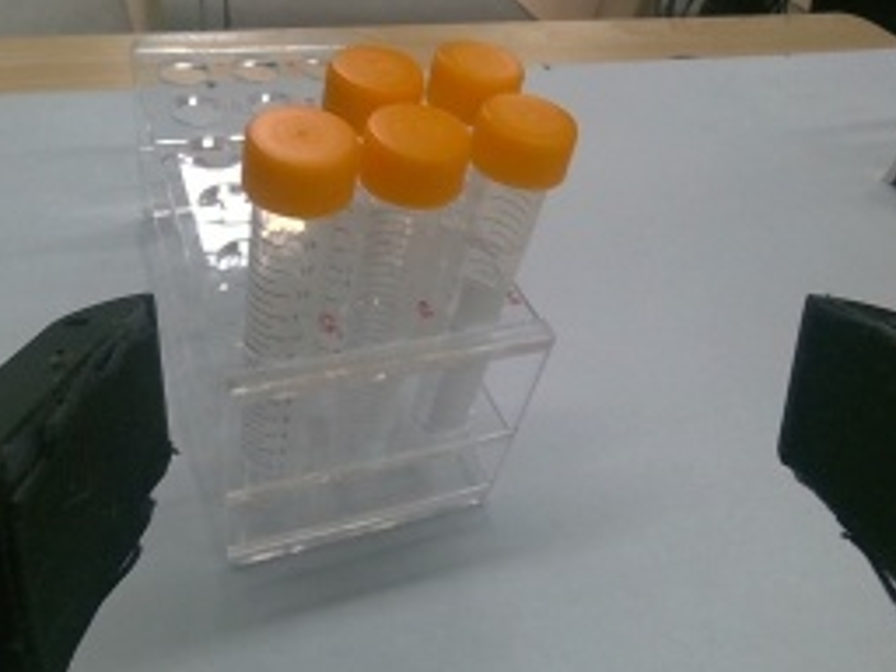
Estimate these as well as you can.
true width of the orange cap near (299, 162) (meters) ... 0.021
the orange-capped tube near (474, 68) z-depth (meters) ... 0.166
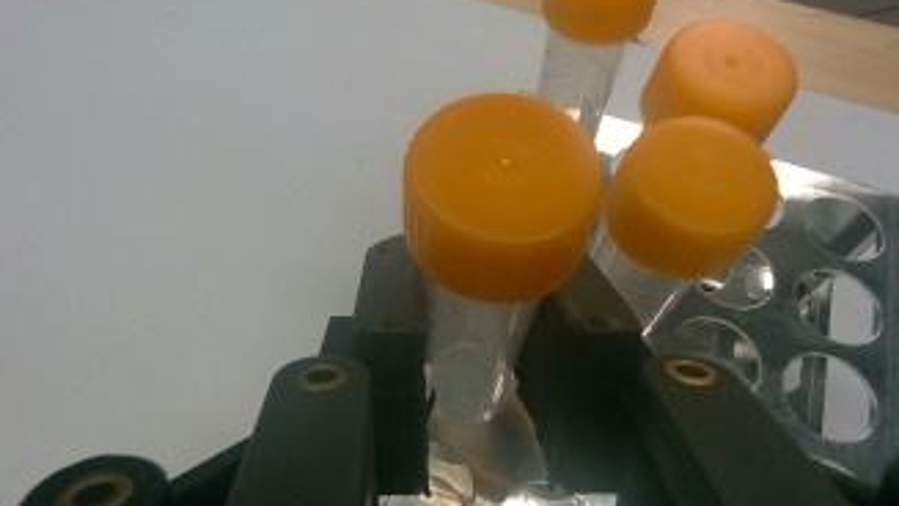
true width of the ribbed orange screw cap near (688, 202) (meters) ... 0.020
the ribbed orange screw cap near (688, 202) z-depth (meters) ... 0.077
